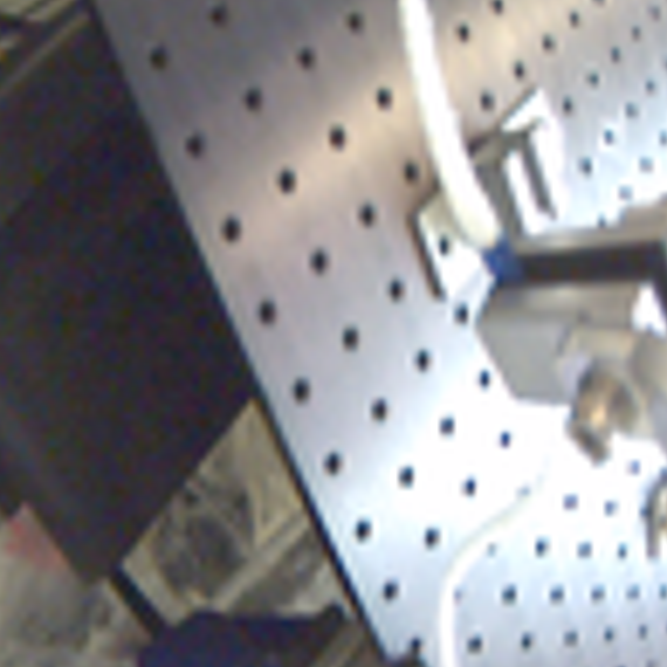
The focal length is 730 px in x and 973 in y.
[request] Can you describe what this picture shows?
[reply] A blurry view of a silver metal plate dotted with holes, with metal parts and white cables on the right and a dark panel on the left.
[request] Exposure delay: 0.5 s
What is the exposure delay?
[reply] The exposure delay is 0.5 s.
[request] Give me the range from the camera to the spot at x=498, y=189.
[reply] 27.2 centimetres
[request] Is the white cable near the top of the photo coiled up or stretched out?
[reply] Stretched out
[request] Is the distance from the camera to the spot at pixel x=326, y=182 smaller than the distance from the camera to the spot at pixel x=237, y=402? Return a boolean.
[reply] true
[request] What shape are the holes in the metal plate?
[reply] The holes are round.
